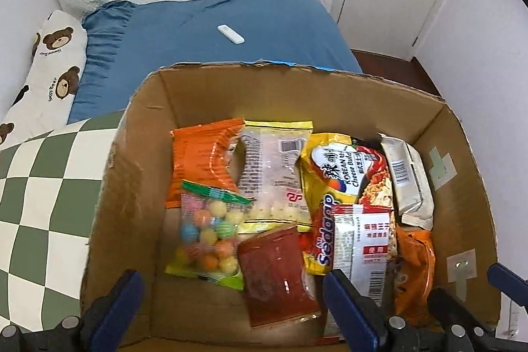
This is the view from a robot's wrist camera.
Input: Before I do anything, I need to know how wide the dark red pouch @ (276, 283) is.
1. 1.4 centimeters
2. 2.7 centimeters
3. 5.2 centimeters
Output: 3. 5.2 centimeters
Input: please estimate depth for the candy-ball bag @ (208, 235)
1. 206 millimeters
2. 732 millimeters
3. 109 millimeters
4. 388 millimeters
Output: 1. 206 millimeters
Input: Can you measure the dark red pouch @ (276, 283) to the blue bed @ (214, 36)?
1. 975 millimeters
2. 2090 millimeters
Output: 1. 975 millimeters
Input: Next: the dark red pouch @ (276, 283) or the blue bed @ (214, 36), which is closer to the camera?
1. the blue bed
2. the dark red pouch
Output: 2. the dark red pouch
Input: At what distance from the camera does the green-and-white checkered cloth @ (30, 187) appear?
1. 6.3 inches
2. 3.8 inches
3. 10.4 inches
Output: 3. 10.4 inches
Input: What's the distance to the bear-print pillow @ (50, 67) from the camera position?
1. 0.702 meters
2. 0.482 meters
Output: 1. 0.702 meters
